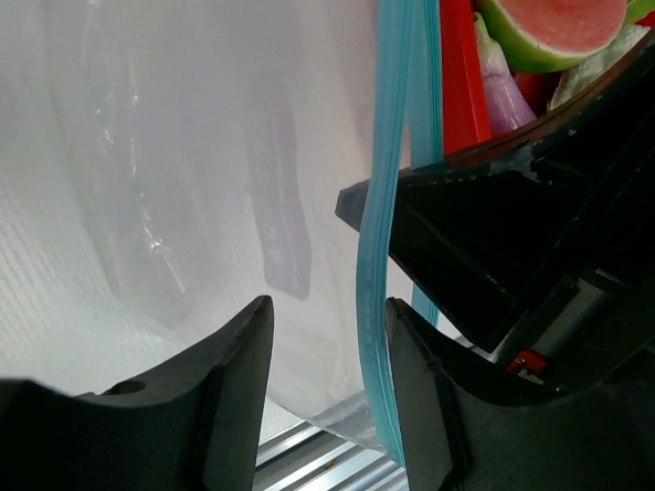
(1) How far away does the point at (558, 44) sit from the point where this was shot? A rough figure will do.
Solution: 285 mm.
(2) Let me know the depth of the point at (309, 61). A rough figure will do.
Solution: Somewhere near 294 mm.
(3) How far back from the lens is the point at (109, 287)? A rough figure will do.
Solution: Around 267 mm.
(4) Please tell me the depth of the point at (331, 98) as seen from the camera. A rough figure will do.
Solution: Its depth is about 306 mm.
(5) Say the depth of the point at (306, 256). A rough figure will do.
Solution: Somewhere near 324 mm.
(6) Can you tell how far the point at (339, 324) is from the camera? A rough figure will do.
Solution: Looks like 350 mm.
